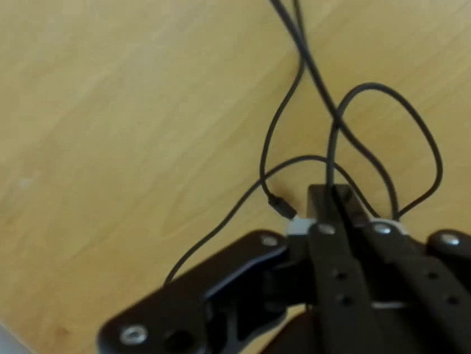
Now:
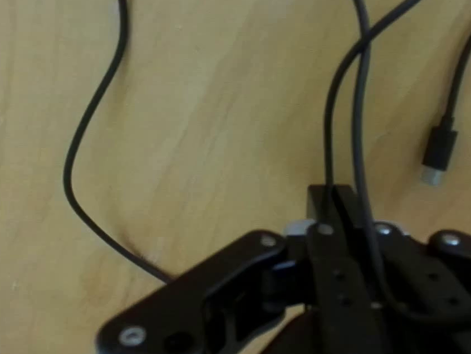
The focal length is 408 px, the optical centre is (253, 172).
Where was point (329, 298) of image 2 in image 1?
on the gripper
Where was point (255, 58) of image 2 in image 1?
[127, 83]
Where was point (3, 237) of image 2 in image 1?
out of view
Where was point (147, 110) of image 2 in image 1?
[53, 88]
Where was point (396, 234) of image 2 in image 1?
on the gripper
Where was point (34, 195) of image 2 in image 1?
out of view
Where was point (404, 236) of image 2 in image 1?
on the gripper
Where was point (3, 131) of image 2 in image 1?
out of view
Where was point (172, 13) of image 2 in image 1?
[86, 39]
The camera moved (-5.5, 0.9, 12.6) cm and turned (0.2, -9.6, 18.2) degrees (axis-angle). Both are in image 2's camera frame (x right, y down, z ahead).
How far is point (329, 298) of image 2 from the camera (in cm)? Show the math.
Match in image 1: it moves with the camera, so can't triangulate
Depth ≈ 8.9 cm
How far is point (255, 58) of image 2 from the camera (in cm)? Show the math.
Match in image 1: (127, 83)
Lens distortion: small
Without the rotation = (127, 83) rotated by (-0.2, 9.6, -18.2) degrees = (178, 120)
Shift in x = 178 - 255 = -77 px
Pixels from centre = 178 - 253 = -75 px
Depth = (focal length × move right - pixels from centre × move ahead) / shift = (408 × (-5.5) - (-75) × 12.6) / (-77) = (-2244 - (-945)) / (-77) = -1299 / (-77) = 16.9 cm
